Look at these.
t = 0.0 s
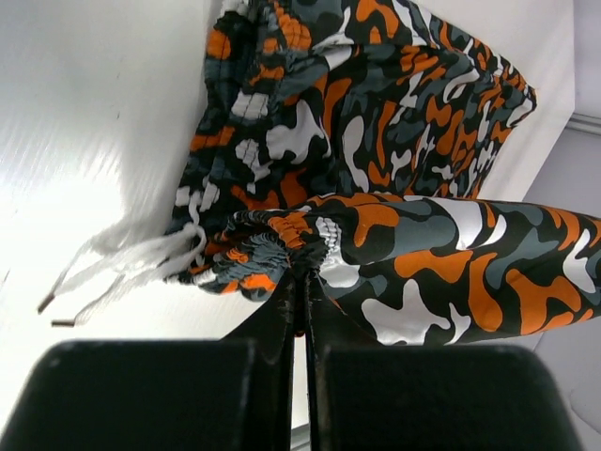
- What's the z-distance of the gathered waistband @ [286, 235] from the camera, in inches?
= 5.7
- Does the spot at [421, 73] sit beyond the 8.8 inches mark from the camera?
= Yes
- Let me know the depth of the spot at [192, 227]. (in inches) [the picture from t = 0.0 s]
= 9.0
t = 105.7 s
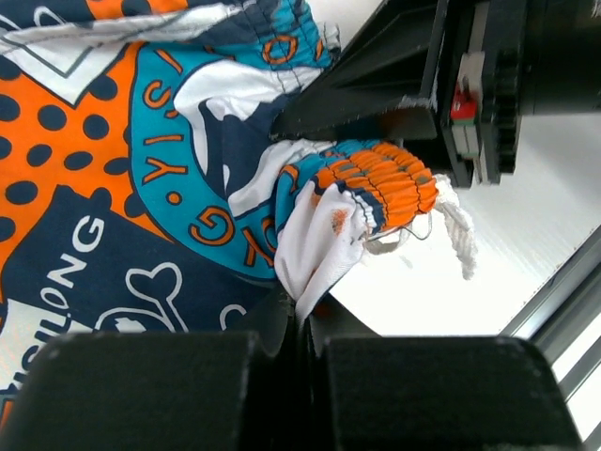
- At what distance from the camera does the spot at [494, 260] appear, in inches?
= 8.3
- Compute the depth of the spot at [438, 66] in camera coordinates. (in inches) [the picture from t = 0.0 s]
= 12.6
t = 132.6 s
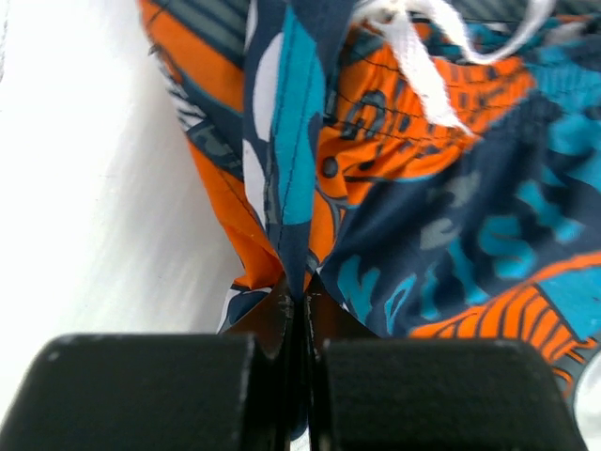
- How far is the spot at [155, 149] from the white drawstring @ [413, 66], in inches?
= 4.3
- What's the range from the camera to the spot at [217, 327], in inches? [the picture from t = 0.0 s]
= 11.9
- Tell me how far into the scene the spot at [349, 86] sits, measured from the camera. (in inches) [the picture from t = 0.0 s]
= 10.8
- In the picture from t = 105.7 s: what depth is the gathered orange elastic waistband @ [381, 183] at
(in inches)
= 4.8
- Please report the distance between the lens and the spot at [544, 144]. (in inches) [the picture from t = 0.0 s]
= 29.0
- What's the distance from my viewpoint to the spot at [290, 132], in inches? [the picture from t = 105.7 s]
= 6.0
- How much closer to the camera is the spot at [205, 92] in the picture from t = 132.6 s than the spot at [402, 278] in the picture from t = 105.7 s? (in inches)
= 3.1
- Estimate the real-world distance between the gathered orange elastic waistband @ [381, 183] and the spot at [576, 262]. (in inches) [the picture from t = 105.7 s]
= 6.7
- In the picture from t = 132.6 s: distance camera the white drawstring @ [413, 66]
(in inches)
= 5.6
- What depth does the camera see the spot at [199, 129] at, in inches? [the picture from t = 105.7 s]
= 6.4
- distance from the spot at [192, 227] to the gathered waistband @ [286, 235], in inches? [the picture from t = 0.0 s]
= 4.1
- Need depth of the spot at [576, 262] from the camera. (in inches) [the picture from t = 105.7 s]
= 8.6
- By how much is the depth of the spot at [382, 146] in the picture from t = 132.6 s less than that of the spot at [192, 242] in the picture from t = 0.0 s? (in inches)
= 3.5
